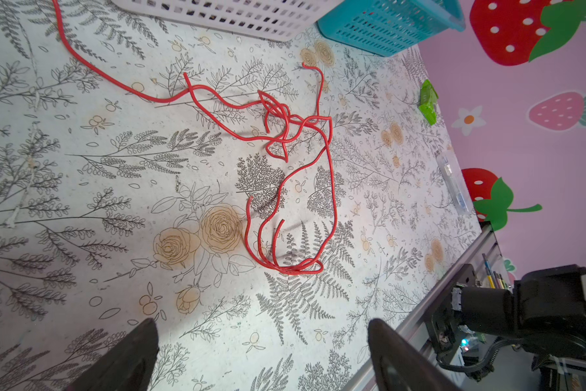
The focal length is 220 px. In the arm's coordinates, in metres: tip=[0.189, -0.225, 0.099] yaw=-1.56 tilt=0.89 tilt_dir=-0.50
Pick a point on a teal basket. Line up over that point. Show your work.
Teal basket: pixel (390, 24)
Going straight down, the gripper lands at: (206, 301)
Gap right in the image ≈ 0.211 m
Gap up in the image ≈ 0.326 m
Image right, in the arm's axes = (cos(yaw), sin(yaw)) = (cos(-1.56), sin(-1.56)) = (0.011, -1.000)
Image up, in the arm's axes = (-sin(yaw), cos(yaw)) = (1.000, 0.011)
Move = gap right * image right + gap up * image up = 0.211 * (0.011, -1.000) + 0.326 * (1.000, 0.011) = (0.328, -0.207) m
Target = tip + move = (0.189, -0.225) + (0.328, -0.207) = (0.517, -0.432) m
Distance to move = sqrt(0.328^2 + (-0.207)^2) = 0.388 m
Already lined up (within 0.02 m)? 0.388 >= 0.02, so no
